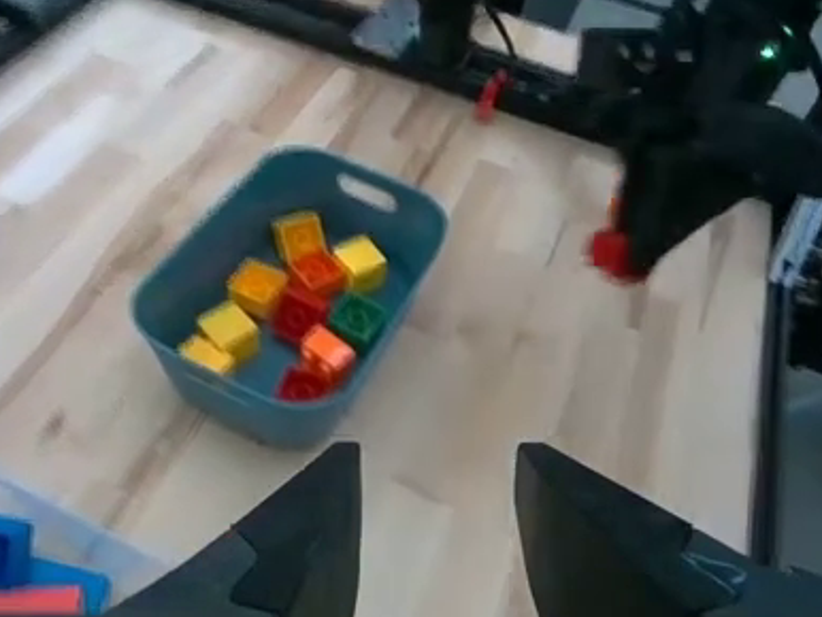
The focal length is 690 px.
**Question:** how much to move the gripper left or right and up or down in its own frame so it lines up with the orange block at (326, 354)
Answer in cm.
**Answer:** The in-plane displacement from the gripper axis to the orange block at (326, 354) amounts to 4.6 cm to the left and 10.5 cm down.

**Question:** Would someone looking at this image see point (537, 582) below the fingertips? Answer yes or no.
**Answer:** Yes.

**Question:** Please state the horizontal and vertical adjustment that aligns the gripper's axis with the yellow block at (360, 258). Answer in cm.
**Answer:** To center the yellow block at (360, 258) on the tool axis, the gripper moves 2.5 cm to the left and 5.7 cm down.

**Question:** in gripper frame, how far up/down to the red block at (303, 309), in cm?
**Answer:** In gripper coordinates, the vertical correction needed to align with the red block at (303, 309) is 8.6 cm down.

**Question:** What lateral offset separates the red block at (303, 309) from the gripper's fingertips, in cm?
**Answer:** For the red block at (303, 309): 6.5 cm to the left.

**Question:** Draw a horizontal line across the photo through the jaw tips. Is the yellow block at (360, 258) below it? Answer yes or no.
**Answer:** No.

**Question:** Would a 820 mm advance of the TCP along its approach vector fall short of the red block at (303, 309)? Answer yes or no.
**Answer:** No

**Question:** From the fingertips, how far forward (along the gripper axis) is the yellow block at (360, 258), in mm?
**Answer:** Looks like 412 mm.

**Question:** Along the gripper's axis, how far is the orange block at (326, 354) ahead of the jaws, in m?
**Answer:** About 0.336 m.

